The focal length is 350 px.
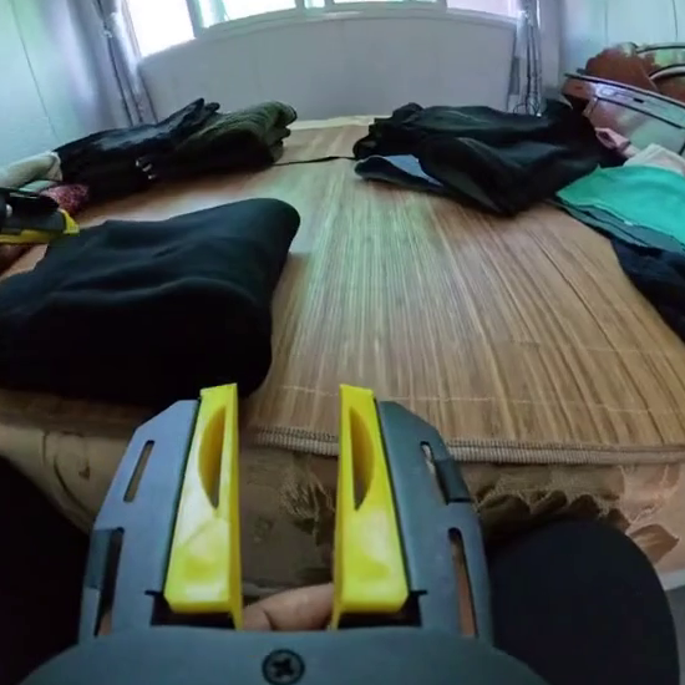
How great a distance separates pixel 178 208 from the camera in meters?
0.688

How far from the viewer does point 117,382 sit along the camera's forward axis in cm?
25.4

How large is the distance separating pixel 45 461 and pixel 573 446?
1.565 ft

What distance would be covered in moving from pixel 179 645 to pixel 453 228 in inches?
22.32

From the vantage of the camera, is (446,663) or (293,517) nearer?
(446,663)

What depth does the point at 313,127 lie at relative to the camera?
1.429 m

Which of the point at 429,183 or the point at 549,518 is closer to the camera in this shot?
the point at 549,518

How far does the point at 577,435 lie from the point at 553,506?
0.182 feet

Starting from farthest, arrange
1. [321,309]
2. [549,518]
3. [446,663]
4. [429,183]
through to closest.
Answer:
[429,183], [321,309], [549,518], [446,663]

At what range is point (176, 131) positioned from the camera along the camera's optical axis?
32.25 inches

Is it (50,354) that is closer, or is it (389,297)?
(50,354)

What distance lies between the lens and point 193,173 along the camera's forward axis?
2.862 feet

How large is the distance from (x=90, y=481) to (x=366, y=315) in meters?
0.312

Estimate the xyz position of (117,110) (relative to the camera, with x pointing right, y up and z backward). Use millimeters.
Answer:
(-1663, 1952, -2108)

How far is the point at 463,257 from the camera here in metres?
0.444

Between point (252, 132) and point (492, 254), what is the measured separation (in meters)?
0.681

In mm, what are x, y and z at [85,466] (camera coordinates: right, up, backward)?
(-236, -107, -249)

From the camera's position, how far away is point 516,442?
0.742 ft

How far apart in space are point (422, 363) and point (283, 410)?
122mm

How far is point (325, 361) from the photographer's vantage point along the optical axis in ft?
0.960

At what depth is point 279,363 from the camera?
293 millimetres

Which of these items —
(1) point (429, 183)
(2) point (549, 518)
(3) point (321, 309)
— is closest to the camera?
(2) point (549, 518)

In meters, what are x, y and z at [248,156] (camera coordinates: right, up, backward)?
(-0.229, 0.498, -0.843)
